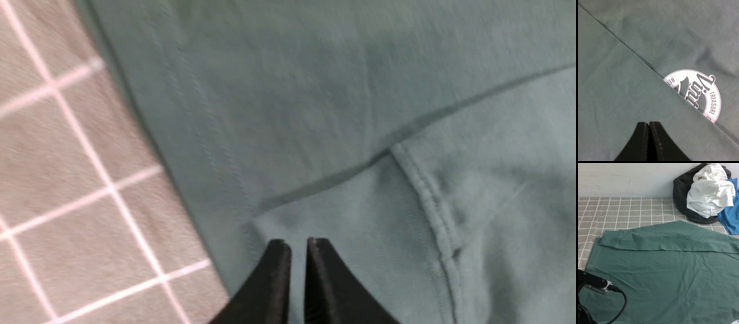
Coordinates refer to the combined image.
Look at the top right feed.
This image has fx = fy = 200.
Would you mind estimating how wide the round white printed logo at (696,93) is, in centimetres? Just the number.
4.4
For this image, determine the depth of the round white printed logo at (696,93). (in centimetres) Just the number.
25.5
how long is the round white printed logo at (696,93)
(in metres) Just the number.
0.068
